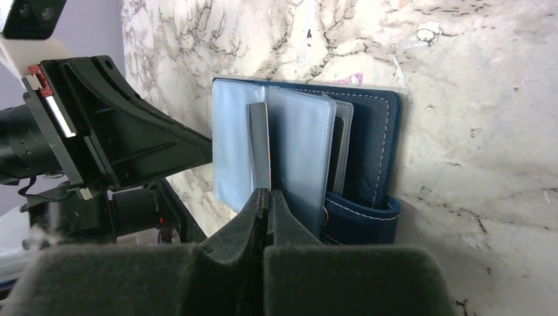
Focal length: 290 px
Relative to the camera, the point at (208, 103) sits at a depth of 25 centimetres.
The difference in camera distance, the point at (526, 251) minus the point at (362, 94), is -3 centimetres.
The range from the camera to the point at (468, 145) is 9 centimetres.
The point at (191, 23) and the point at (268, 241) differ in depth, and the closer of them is the point at (268, 241).
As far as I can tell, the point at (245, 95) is 18 centimetres from the camera.
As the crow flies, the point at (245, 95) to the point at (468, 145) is 13 centimetres.
